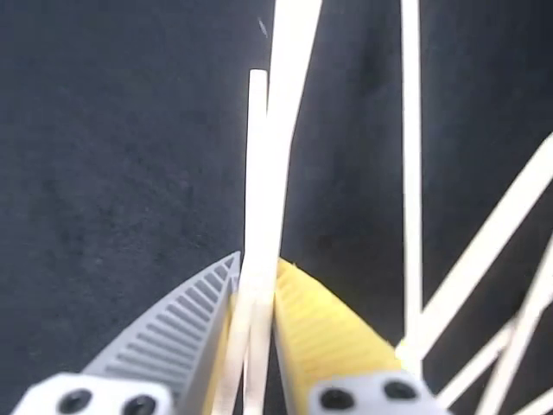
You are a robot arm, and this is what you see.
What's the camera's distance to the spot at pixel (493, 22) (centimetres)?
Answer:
14.5 cm
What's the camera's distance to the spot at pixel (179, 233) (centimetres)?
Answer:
16.5 cm
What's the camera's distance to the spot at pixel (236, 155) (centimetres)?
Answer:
15.8 cm
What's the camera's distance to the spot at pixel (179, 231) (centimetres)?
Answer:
16.5 cm
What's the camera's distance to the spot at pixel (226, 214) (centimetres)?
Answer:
16.3 cm
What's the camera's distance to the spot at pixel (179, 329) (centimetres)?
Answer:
9.5 cm
